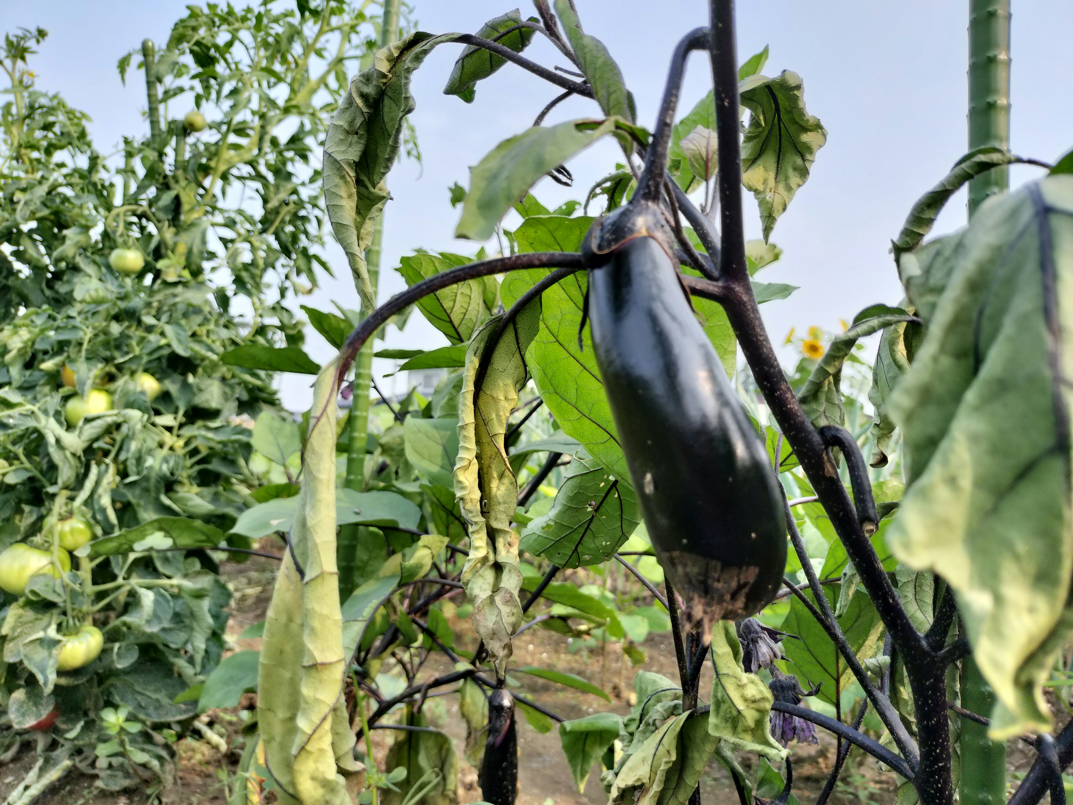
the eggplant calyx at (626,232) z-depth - 30.6 centimeters.
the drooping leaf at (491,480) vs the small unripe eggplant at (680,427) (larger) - The drooping leaf.
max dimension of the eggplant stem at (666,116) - 5.9 centimeters.
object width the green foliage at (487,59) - 2.2 centimeters.
